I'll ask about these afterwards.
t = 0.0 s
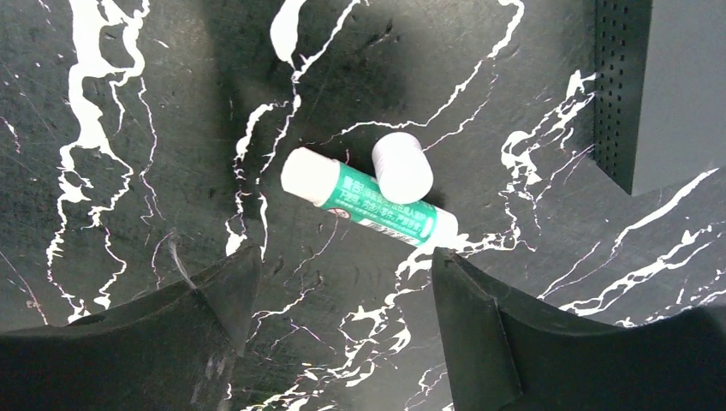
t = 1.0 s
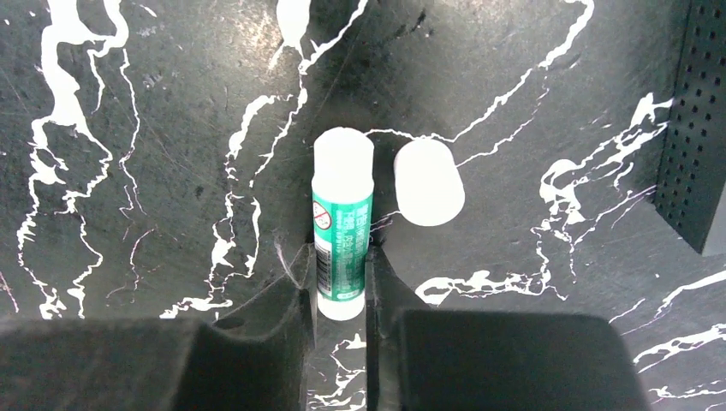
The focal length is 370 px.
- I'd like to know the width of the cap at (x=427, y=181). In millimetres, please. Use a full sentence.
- Edge to edge, the cap at (x=427, y=181) spans 20 millimetres.
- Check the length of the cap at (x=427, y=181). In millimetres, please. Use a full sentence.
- At full length, the cap at (x=427, y=181) measures close to 29 millimetres.
